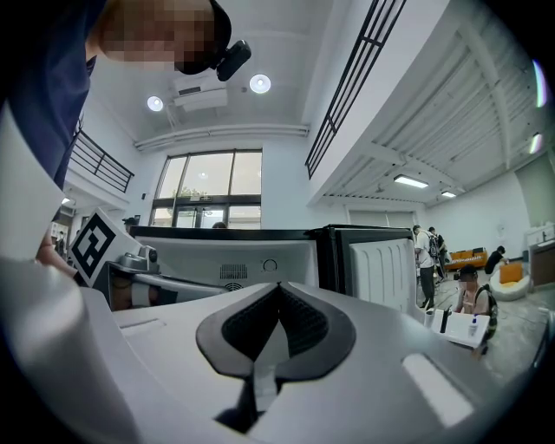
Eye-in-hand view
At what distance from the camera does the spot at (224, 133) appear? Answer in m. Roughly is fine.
3.49 meters
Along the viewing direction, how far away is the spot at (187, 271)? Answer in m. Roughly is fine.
0.36 meters
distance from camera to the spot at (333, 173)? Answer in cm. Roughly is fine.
202 centimeters
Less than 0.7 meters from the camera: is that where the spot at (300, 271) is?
yes
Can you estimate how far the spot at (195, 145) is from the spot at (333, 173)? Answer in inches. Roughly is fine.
169 inches
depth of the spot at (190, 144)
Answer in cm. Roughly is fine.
349 centimeters
